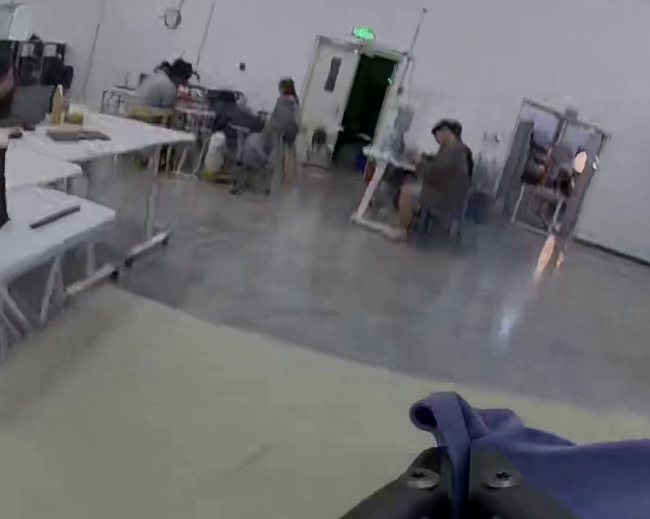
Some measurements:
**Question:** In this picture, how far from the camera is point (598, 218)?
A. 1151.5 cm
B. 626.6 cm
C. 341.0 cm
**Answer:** B. 626.6 cm

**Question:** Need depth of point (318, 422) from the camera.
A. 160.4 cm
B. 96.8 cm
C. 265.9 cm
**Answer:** B. 96.8 cm

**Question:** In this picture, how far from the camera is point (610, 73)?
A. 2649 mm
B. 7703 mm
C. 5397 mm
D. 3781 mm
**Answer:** C. 5397 mm

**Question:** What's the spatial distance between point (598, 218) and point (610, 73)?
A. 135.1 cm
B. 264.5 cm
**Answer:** B. 264.5 cm

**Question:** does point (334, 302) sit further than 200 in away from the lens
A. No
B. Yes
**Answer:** A. No

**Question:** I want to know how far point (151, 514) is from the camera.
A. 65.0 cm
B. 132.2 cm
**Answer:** A. 65.0 cm

